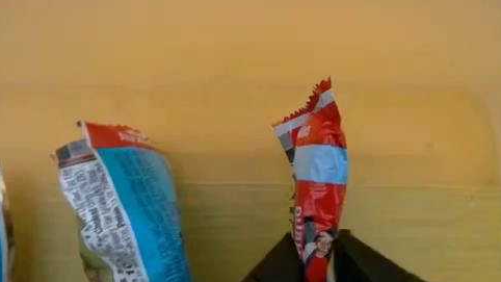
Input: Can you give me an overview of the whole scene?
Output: Two crinkly wrapped packets are in view against a plain yellowish-orange surface. The one on the left is blue and white with a red end and printed text, while the slimmer red one has a pale blue band and is at the dark fingers of my gripper. A bit of another object just shows at the left edge.
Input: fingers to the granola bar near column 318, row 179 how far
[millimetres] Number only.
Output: 27
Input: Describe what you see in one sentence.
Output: My dark gripper is at a small red packet with a pale blue band, and a blue, white and red packet is to its left, against a yellowish surface.
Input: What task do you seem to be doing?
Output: Picking up or placing a small packet
